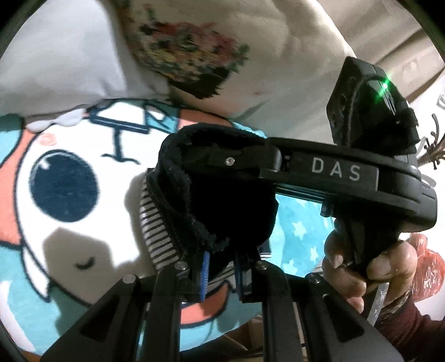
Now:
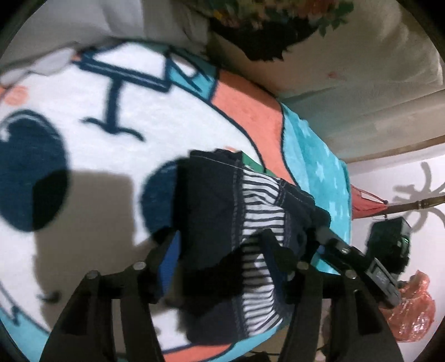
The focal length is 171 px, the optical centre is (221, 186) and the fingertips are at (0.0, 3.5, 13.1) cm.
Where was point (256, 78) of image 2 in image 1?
[208, 109]
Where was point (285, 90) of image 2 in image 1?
[232, 113]
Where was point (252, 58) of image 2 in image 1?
[200, 97]
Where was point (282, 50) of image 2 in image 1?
[215, 89]
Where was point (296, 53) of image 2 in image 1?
[226, 88]
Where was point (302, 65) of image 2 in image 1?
[233, 94]
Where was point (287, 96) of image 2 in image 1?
[235, 116]
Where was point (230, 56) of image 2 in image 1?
[185, 99]
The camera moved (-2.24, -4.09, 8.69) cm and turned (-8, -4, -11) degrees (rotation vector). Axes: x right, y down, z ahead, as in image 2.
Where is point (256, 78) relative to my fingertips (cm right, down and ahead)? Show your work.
Same point in image 1: (208, 109)
Lens distortion: too large to triangulate
Depth ~ 20.9 cm
Right of the camera ~ 5.1 cm
Down from the camera ~ -15.6 cm
Offset = (right, down, depth) - fingertips = (5.1, -15.6, 20.9) - (0.0, 3.5, 13.1) = (5.1, -19.1, 7.8) cm
Would the fingertips close on that exact spot? no
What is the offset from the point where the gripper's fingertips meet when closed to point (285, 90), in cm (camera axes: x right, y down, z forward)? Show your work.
Same point in image 1: (232, 113)
Lens distortion: too large to triangulate
Depth ~ 22.6 cm
Right of the camera ~ 10.0 cm
Down from the camera ~ -15.0 cm
Offset = (right, down, depth) - fingertips = (10.0, -15.0, 22.6) - (0.0, 3.5, 13.1) = (10.0, -18.5, 9.5) cm
Would the fingertips close on that exact spot? no
